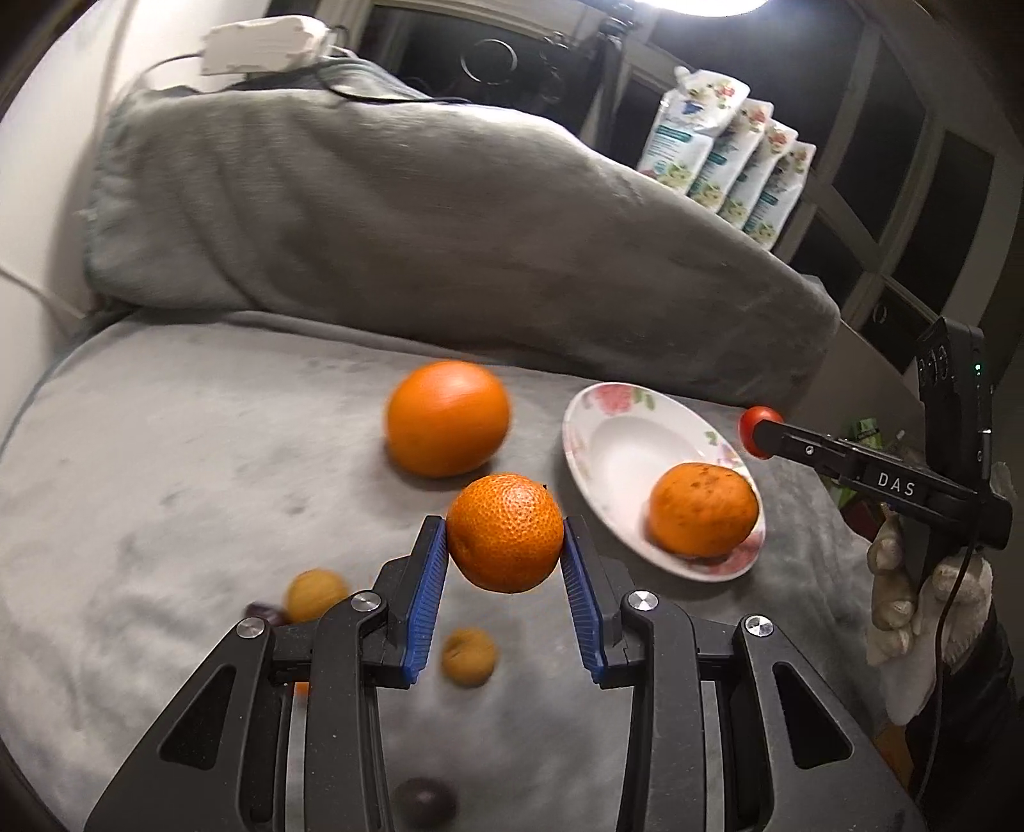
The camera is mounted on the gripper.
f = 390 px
Looking at the picture, what's the actual width of the large smooth orange at (448,418)? Answer in cm. Answer in a sentence.
For the large smooth orange at (448,418), the width is 7.1 centimetres.
depth of the flowered plate
Answer in cm. Answer in a sentence.
In this image, the depth of the flowered plate is roughly 29.7 centimetres.
Which is the closer of the two, the grey cushion or the speckled orange at (703,511)? Answer in a sentence.
In the depth comparison of the grey cushion and the speckled orange at (703,511), the closer one is the speckled orange.
What's the z-distance of the large smooth orange at (448,418) from the camera? Answer in cm. Answer in a sentence.
The large smooth orange at (448,418) is at a depth of 20.0 centimetres.
